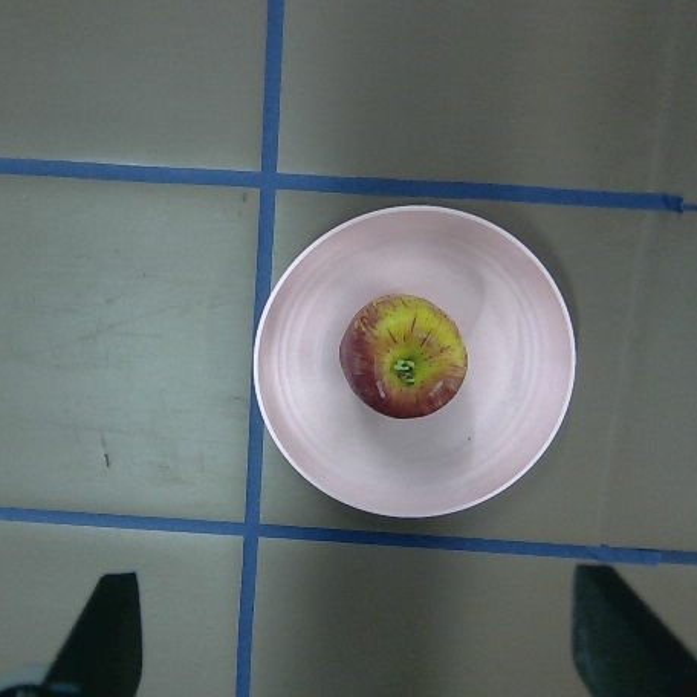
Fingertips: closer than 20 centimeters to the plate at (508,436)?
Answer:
no
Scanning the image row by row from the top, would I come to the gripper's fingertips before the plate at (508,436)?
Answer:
no
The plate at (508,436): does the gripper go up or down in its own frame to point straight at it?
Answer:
down
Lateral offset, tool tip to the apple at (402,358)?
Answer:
right: 4.7 centimeters
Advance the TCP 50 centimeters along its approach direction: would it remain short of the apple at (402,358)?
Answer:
no
